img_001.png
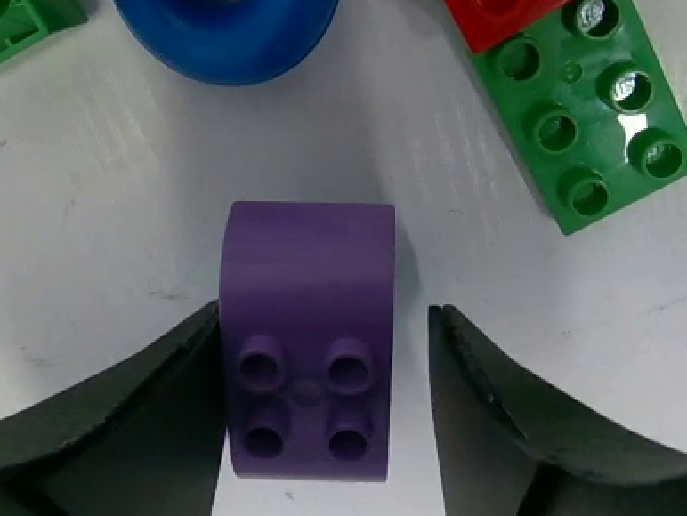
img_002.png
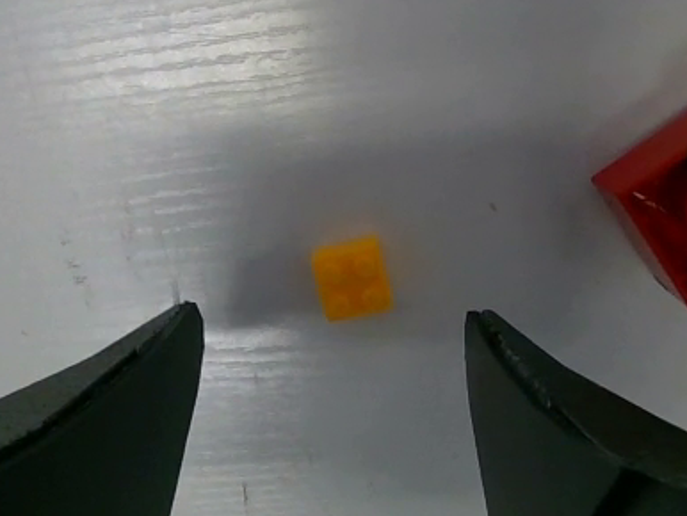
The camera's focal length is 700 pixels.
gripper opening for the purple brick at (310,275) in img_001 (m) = 0.031
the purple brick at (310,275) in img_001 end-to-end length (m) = 0.054
